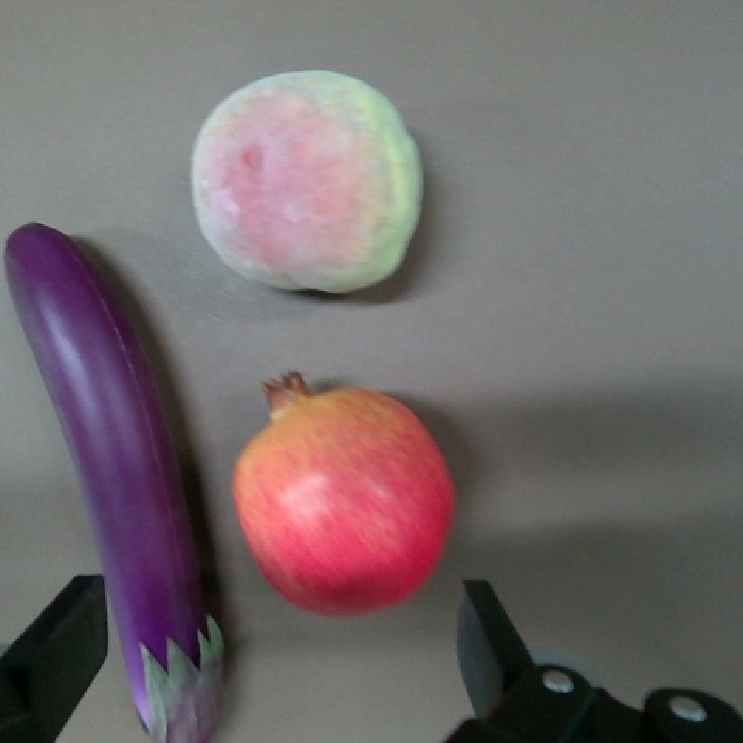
Prompt: From the fingertips, how would one move along the gripper's axes to arrive at the pomegranate near column 344, row 500? Answer in meters.
Response: Right by 0.016 m; up by 0.020 m; forward by 0.016 m

Prompt: What horizontal-and-vertical displacement aligns the gripper with the peach near column 308, row 180? Answer in meters.
Response: Right by 0.006 m; up by 0.115 m

Prompt: From the wrist cam's point of view, where is the eggplant near column 107, row 480 relative to the gripper's aim, horizontally and vertically? Answer in meters.
Response: Left by 0.072 m; up by 0.012 m

Prompt: How far should the end effector advance along its axis to be level with the peach near column 308, row 180? Answer in meters.
Response: 0.027 m

